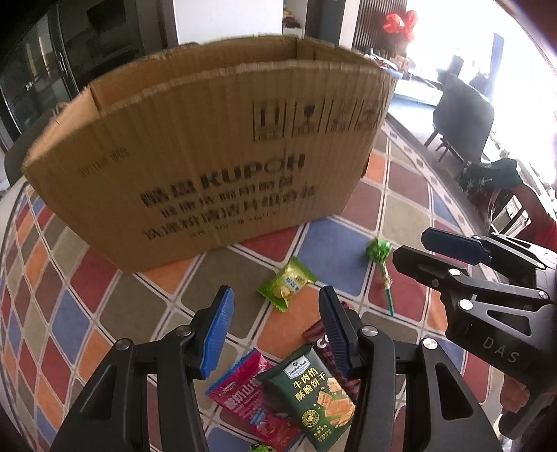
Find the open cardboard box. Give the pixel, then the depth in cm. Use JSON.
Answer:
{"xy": [208, 167], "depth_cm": 10.5}

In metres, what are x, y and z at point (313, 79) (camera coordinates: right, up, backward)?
(0.017, 0.072, -0.078)

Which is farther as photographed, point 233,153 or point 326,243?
point 326,243

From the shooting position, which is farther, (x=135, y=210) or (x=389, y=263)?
(x=389, y=263)

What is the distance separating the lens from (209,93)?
0.070 m

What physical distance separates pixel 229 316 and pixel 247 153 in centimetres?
8.5

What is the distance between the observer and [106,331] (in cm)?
14.4

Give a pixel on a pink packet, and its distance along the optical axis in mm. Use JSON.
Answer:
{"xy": [254, 399], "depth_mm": 119}

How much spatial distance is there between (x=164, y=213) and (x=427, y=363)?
0.153 m

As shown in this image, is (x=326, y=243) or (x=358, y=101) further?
(x=326, y=243)

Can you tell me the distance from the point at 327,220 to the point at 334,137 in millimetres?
107

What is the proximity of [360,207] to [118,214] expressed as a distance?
223 millimetres

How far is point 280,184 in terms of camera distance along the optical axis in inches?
5.44

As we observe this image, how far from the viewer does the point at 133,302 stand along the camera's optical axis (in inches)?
6.38

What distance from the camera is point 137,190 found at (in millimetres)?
97

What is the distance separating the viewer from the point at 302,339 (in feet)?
0.515

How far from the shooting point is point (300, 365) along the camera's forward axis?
0.424 ft

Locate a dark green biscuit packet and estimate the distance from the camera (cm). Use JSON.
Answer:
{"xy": [313, 396], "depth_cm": 11.6}

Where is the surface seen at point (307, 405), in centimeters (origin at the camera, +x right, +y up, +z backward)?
(2.1, -11.5, -11.1)

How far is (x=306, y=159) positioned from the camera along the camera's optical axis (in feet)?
0.409

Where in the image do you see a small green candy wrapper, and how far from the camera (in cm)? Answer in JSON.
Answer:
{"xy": [287, 287], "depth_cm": 16.3}
